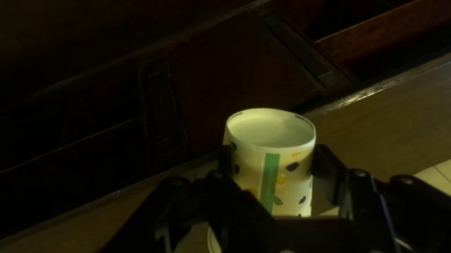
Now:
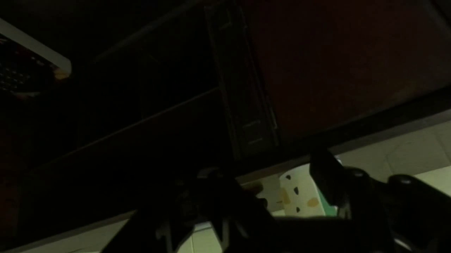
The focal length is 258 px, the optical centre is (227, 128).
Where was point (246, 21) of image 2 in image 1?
[173, 70]
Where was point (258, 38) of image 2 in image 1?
[181, 81]
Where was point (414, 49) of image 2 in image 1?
[287, 79]
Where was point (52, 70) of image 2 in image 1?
out of view
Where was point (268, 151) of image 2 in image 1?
[181, 157]
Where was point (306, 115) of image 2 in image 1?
[214, 128]
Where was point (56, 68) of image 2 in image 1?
out of view
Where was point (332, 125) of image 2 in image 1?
hidden
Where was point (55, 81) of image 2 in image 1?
out of view
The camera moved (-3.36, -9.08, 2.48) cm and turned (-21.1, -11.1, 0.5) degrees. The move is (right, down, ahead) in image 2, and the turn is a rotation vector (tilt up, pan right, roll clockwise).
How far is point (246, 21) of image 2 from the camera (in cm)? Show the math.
In image 1: (173, 70)
Lens distortion: small
Corrected for the turn = (173, 70) rotated by (21.1, 11.1, -0.5) degrees = (219, -41)
Shift in y = -41 - 21 = -62 px
Pixels from centre = -41 - 128 = -169 px
Depth = (focal length · move down - pixels from centre · move ahead) / shift = (258 · (-9.08) - (-169) · 2.48) / (-62) = (-2342.64 - (-419.12)) / (-62) = -1923.52 / (-62) = 31.0 cm
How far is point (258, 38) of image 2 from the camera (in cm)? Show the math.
In image 1: (181, 81)
Lens distortion: small
Corrected for the turn = (181, 81) rotated by (21.1, 11.1, -0.5) degrees = (228, -28)
Shift in y = -28 - 38 = -66 px
Pixels from centre = -28 - 128 = -156 px
Depth = (focal length · move down - pixels from centre · move ahead) / shift = (258 · (-9.08) - (-156) · 2.48) / (-66) = (-2342.64 - (-386.88)) / (-66) = -1955.76 / (-66) = 29.6 cm
